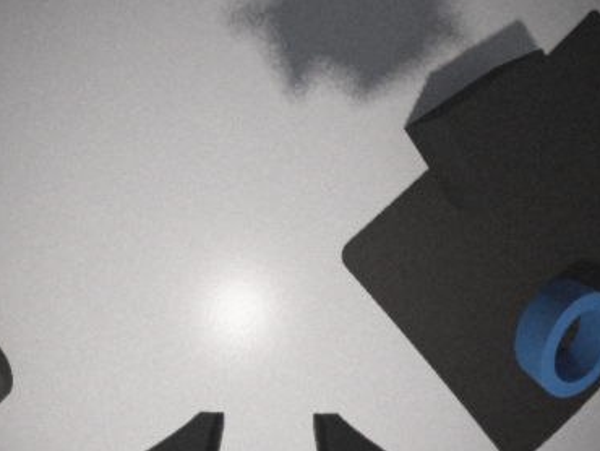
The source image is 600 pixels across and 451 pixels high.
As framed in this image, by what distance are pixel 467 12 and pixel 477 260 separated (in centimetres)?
22.5

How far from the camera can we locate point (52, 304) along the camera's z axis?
1.016 feet

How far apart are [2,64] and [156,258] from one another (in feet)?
0.817

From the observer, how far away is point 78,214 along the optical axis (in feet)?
0.988

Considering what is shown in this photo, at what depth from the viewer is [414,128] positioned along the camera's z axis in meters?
0.286

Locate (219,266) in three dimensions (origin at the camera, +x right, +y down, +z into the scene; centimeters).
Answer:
(-6.6, 3.4, 31.5)

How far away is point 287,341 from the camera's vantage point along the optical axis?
0.328 metres

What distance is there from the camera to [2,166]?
28.9 centimetres

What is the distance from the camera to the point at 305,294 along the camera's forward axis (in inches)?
12.72

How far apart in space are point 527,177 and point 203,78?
0.839 feet

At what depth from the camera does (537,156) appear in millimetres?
243

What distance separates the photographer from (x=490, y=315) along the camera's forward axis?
0.335 m

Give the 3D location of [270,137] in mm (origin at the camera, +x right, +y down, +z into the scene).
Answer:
(-23, -70, 304)

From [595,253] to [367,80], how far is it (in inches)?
11.75

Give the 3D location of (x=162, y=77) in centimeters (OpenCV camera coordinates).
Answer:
(-10.9, -12.3, 29.1)

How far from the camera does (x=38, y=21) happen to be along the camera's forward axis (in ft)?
0.897
